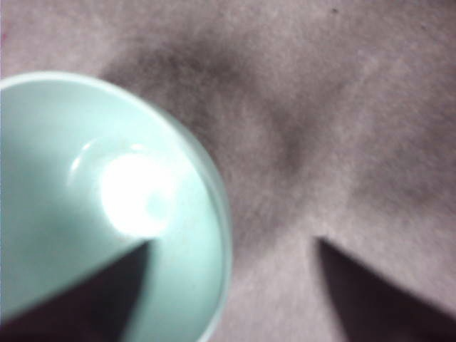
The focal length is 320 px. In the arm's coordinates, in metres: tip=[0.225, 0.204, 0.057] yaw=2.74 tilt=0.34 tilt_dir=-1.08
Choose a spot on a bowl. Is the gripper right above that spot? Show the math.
Bowl: at (72, 179)
Where the gripper would land: (254, 219)
Offset right in the picture: about -0.086 m
Offset up in the picture: about 0.019 m
Picture right, in the arm's axes = (cos(yaw), sin(yaw)) = (cos(2.74), sin(2.74)) = (-0.920, 0.391)
Picture up, in the arm's axes = (-sin(yaw), cos(yaw)) = (-0.391, -0.920)
Move = offset right * picture right + offset up * picture up = -0.086 * (-0.920, 0.391) + 0.019 * (-0.391, -0.920) = (0.072, -0.051) m
Goal = tip + move = (0.225, 0.204) + (0.072, -0.051) = (0.297, 0.153) m
Distance to move = sqrt(0.072^2 + (-0.051)^2) = 0.088 m
Lined up (within 0.02 m)? 0.088 >= 0.02, so no
